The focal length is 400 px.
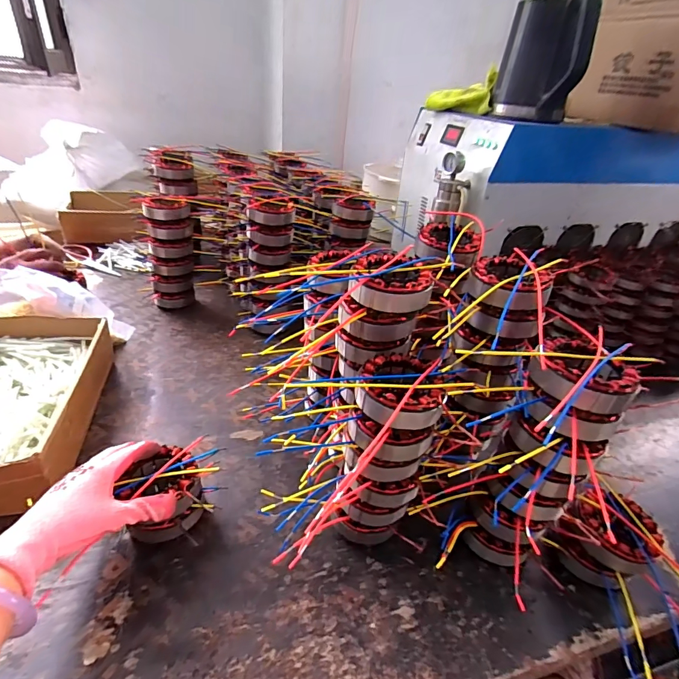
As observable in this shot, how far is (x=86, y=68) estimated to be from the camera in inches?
59.56

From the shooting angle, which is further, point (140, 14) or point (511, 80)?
point (140, 14)

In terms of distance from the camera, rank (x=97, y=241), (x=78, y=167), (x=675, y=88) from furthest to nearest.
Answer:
(x=78, y=167) > (x=97, y=241) > (x=675, y=88)

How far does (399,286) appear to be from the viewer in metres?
0.389

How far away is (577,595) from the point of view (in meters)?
0.441

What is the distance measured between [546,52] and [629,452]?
0.722 metres

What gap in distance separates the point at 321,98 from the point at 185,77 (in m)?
0.706

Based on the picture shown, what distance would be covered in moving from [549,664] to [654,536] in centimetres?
17.5

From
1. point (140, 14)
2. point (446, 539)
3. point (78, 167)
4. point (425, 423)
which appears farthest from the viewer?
point (140, 14)

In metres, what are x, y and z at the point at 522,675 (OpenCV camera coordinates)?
(0.174, 0.319, 0.378)

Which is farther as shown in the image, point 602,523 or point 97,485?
point 602,523

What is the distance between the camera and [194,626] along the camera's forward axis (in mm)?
387

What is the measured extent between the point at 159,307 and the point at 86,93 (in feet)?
4.154

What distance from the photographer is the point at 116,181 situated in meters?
1.312

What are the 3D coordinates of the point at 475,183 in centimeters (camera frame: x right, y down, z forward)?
(28.0, -32.1, 81.9)

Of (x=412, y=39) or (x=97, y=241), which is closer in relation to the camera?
(x=97, y=241)

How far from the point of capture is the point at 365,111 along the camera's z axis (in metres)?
1.725

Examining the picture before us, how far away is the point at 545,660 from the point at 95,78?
82.58 inches

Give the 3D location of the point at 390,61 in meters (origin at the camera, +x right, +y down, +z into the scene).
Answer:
(0.206, -1.115, 1.594)

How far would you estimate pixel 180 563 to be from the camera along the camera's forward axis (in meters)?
0.433

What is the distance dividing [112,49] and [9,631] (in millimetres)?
1914

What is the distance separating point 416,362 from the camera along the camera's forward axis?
41.7 centimetres

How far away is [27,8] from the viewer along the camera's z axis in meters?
1.061
